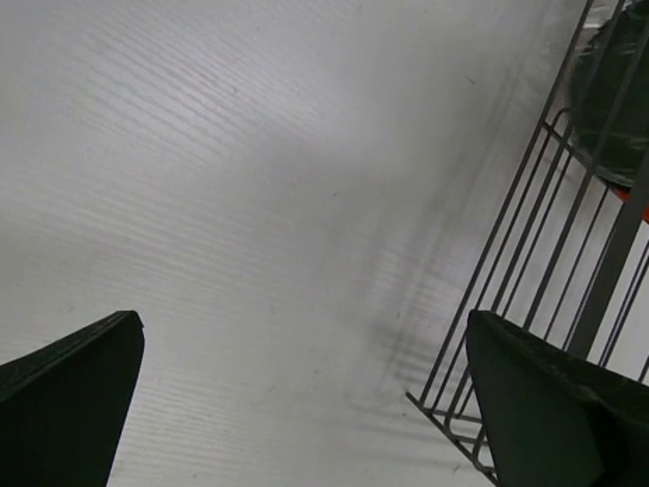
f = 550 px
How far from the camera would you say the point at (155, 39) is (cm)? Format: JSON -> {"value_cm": 22.5}
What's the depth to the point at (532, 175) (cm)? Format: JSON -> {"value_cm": 37.3}
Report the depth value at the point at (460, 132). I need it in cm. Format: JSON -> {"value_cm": 33.3}
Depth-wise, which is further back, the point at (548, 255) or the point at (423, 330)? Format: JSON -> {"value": "point at (548, 255)"}
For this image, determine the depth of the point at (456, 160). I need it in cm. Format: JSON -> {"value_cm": 33.7}
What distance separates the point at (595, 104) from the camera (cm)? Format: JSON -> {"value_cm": 35.6}
